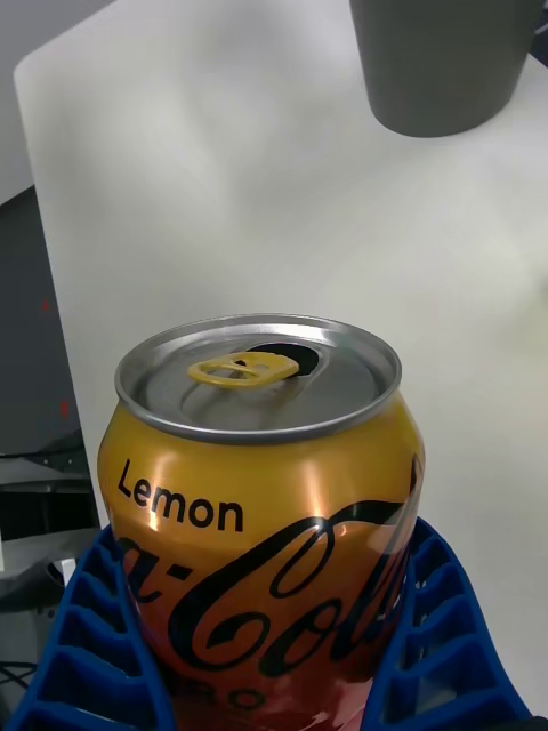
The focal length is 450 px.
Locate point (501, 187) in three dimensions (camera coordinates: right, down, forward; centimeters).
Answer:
(23.3, -18.2, 44.6)

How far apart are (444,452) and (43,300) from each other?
1911 millimetres

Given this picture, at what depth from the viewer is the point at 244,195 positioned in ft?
1.77

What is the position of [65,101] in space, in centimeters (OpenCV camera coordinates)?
(-33.6, -44.2, 73.2)

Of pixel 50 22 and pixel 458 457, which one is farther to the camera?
pixel 50 22

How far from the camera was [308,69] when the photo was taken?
59.6cm

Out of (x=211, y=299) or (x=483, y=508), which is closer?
(x=483, y=508)

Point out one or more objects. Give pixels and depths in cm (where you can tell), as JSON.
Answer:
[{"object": "can", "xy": [263, 514]}, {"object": "gray bin", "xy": [446, 69], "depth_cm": 41.1}]

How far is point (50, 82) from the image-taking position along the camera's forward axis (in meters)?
0.77

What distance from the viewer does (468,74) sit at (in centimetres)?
41.7

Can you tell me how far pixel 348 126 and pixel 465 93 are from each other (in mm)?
142

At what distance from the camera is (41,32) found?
138.0cm

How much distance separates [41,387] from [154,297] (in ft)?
4.66

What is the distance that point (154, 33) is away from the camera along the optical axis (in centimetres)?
72.9

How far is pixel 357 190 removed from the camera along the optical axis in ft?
1.63

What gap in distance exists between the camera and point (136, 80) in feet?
2.27

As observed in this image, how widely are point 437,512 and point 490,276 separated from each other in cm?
22.1

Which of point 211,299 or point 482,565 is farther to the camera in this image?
point 211,299
